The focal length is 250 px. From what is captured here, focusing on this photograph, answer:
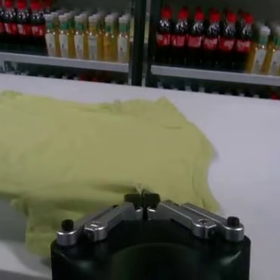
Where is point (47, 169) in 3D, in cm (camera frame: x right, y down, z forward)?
(-14.4, 4.6, 38.5)

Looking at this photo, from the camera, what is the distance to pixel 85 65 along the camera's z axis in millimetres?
1234

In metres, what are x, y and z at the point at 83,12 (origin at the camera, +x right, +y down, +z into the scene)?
(-0.303, -0.677, 1.318)

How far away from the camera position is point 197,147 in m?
0.468

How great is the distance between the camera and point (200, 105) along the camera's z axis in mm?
649

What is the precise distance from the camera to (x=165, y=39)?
1.141 meters

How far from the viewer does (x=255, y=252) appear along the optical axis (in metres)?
0.286

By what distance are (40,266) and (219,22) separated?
3.834 feet

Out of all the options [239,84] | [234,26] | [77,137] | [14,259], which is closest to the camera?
[14,259]

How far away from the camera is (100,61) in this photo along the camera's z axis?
4.065 feet

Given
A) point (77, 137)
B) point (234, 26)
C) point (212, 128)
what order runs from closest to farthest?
point (77, 137) → point (212, 128) → point (234, 26)

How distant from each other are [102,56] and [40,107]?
75.6 cm

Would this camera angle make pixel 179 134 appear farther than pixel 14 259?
Yes

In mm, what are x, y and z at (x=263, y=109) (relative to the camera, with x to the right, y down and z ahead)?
(318, -77, 645)

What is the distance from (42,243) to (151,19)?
41.07 inches

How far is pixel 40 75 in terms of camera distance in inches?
58.30

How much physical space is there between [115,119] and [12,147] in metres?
0.211

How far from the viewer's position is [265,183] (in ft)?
1.297

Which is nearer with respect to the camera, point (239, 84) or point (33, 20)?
point (33, 20)

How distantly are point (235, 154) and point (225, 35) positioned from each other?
832mm

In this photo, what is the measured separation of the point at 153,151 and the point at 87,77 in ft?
3.444

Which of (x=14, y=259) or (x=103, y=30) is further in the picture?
(x=103, y=30)

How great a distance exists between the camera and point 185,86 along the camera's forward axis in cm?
138.0
